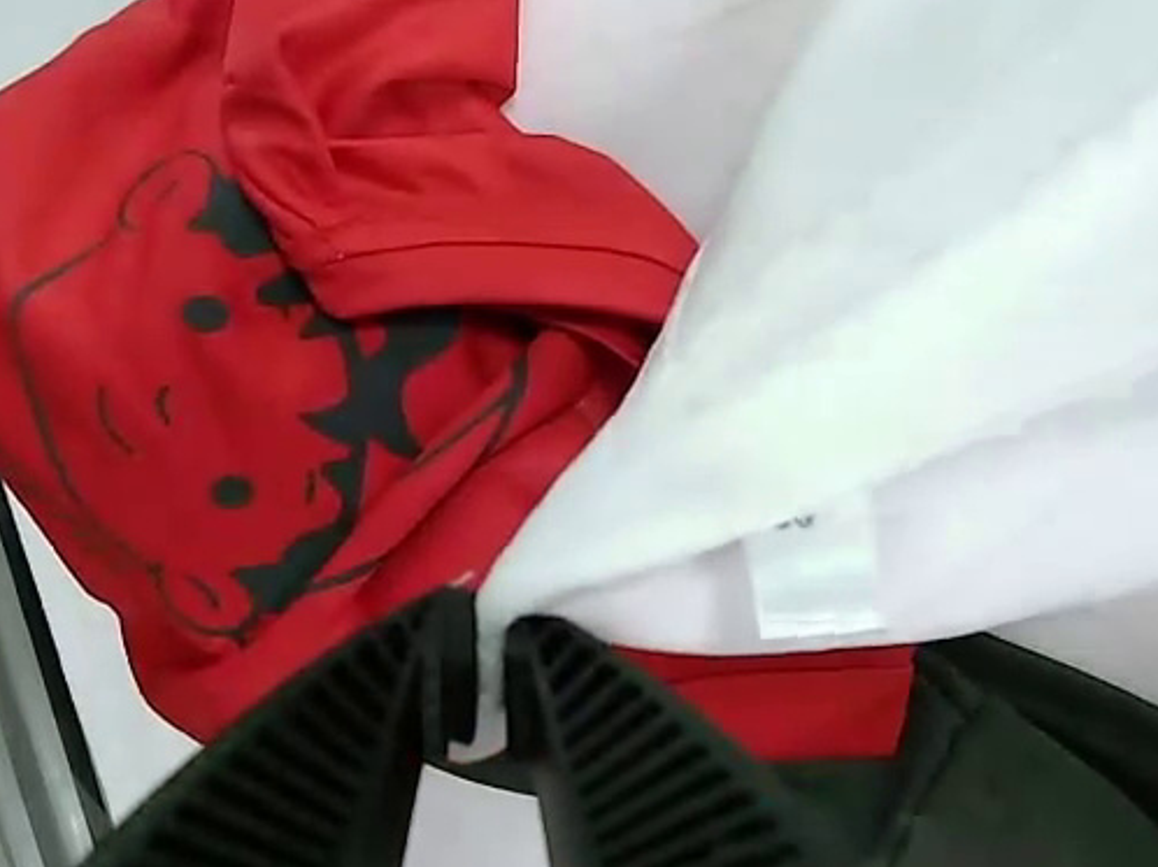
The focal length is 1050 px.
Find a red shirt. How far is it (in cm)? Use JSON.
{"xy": [236, 382], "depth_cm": 25.0}
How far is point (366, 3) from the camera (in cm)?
25.4
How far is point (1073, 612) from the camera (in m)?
0.24
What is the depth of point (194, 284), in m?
0.25
